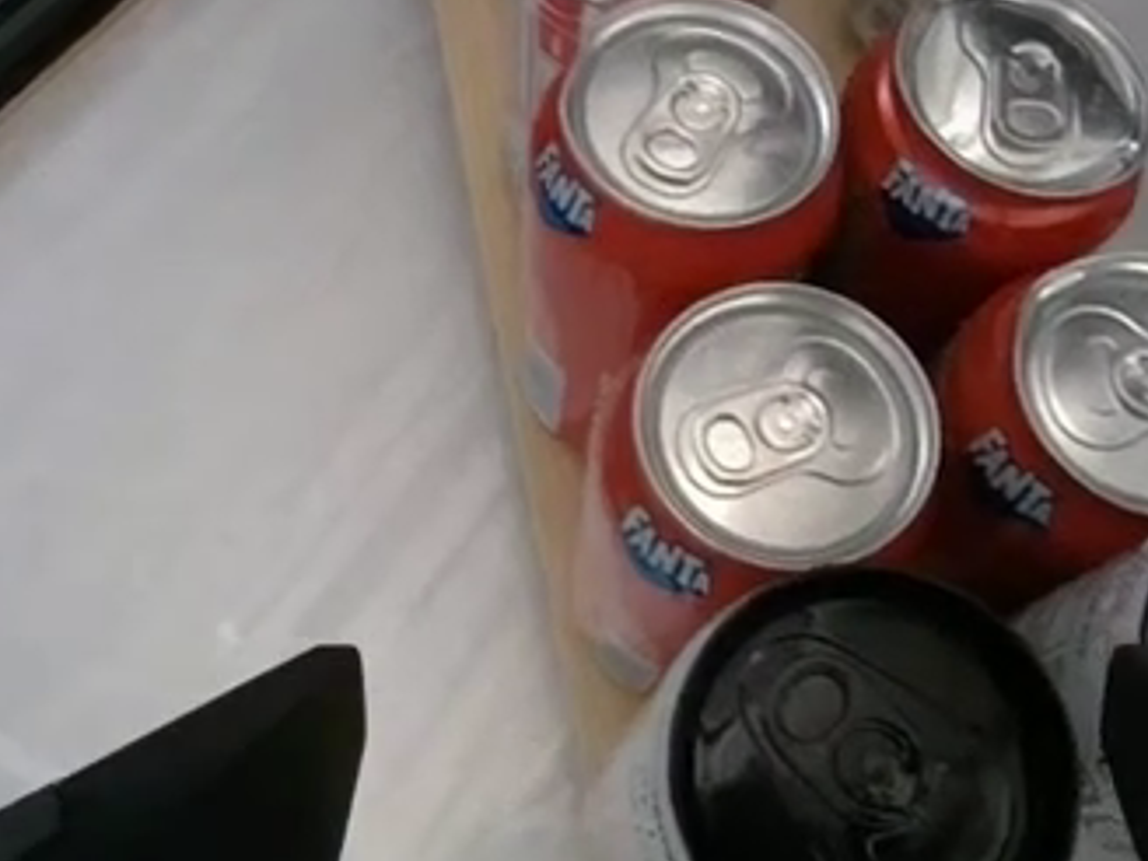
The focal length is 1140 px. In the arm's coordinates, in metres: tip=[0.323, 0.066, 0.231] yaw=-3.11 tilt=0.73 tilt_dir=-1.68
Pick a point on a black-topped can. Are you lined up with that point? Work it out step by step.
Black-topped can: pixel (831, 803)
Going straight down, the gripper lands at: (661, 753)
Error right in the picture ≈ 0.022 m
Error up in the picture ≈ -0.007 m
Picture right, in the arm's axes = (cos(yaw), sin(yaw)) = (cos(-3.11), sin(-3.11)) = (-1.000, -0.032)
Picture up, in the arm's axes = (-sin(yaw), cos(yaw)) = (0.032, -1.000)
Move = error right × picture right + error up × picture up = 0.022 × (-1.000, -0.032) + (-0.007) × (0.032, -1.000) = (-0.022, 0.006) m
Goal = tip + move = (0.323, 0.066) + (-0.022, 0.006) = (0.301, 0.072) m
Distance to move = √((-0.022)² + 0.006²) = 0.023 m
Lined up (within 0.02 m)? 0.023 ≥ 0.02, so no
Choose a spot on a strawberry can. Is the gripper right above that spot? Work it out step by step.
Strawberry can: pixel (761, 460)
Going straight down, the gripper lands at: (661, 753)
Error right in the picture ≈ 0.023 m
Error up in the picture ≈ 0.054 m
Picture right, in the arm's axes = (cos(yaw), sin(yaw)) = (cos(-3.11), sin(-3.11)) = (-1.000, -0.032)
Picture up, in the arm's axes = (-sin(yaw), cos(yaw)) = (0.032, -1.000)
Move = error right × picture right + error up × picture up = 0.023 × (-1.000, -0.032) + 0.054 × (0.032, -1.000) = (-0.021, -0.055) m
Goal = tip + move = (0.323, 0.066) + (-0.021, -0.055) = (0.302, 0.011) m
Distance to move = √((-0.021)² + (-0.055)²) = 0.059 m
Lined up (within 0.02 m)? 0.059 ≥ 0.02, so no
